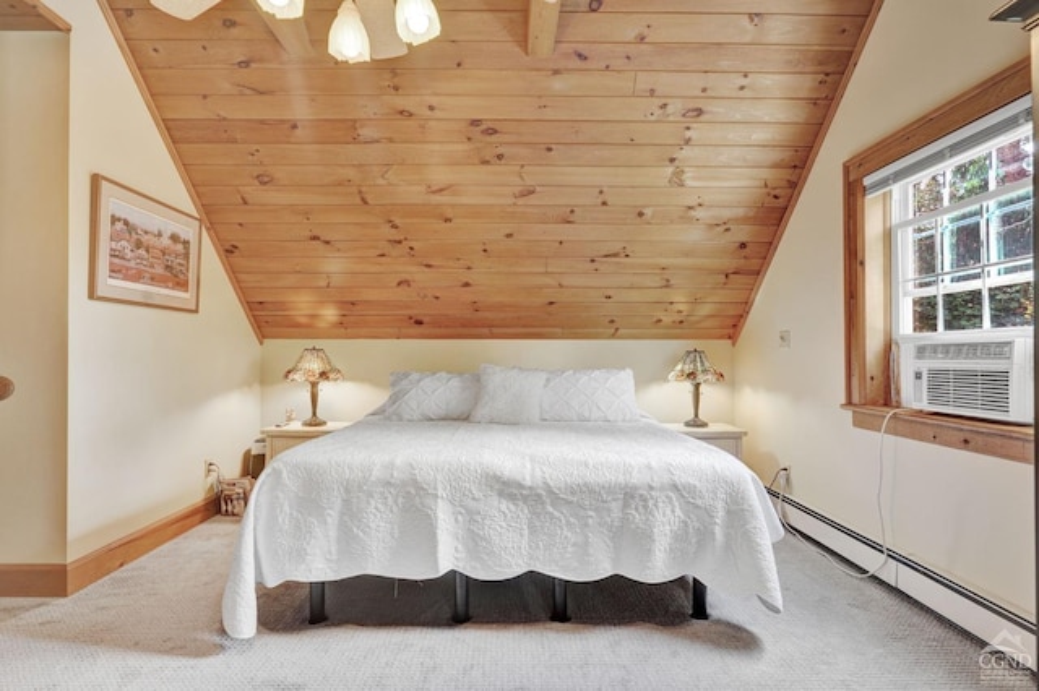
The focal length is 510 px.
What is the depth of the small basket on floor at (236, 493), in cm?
311.9
